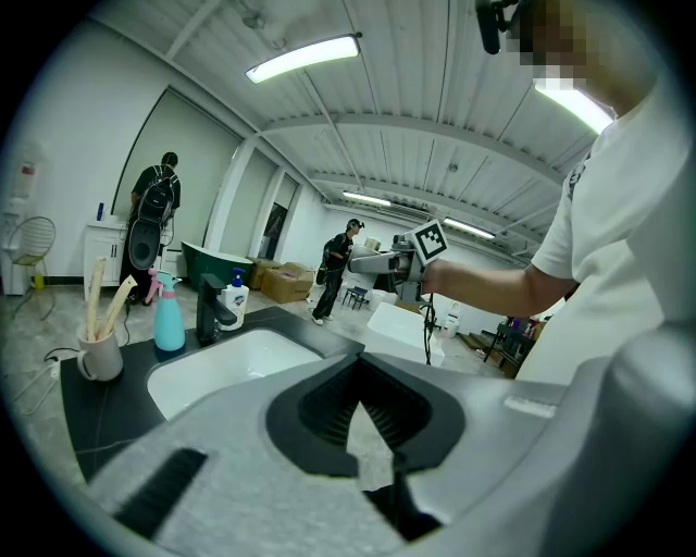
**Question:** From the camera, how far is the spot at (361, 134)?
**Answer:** 2.00 metres

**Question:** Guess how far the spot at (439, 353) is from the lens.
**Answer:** 1.28 metres

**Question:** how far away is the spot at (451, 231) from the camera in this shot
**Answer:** 4.18 metres

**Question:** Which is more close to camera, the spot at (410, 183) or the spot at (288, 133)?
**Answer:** the spot at (288, 133)

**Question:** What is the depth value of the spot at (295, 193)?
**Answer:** 3.92 metres

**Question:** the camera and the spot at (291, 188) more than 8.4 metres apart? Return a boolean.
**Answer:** false

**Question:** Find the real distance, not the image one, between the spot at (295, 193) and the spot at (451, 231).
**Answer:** 4.45 metres

